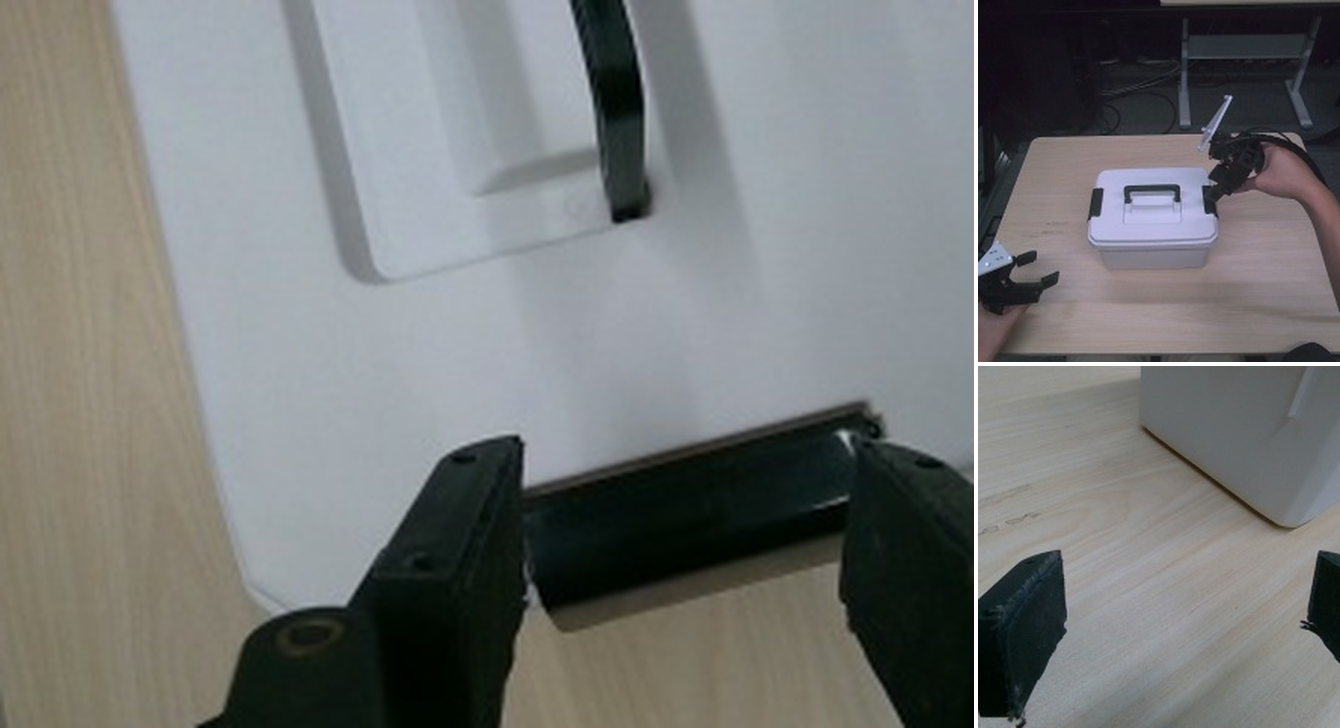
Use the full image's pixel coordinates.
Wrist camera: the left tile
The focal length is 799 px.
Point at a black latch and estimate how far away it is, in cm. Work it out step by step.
Position in the image: (694, 524)
Edge pixels: (694, 448), (723, 561)
Apparent size = √((723 − 694)² + (561 − 448)²) = 117 px
Actual size ≈ 2.2 cm
Distance from the camera = focal length × actual size / apparent size = 799 × 2.2 / 117 = 15.0 cm
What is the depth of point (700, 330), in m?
0.149
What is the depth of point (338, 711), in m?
0.059
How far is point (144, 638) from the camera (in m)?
0.285
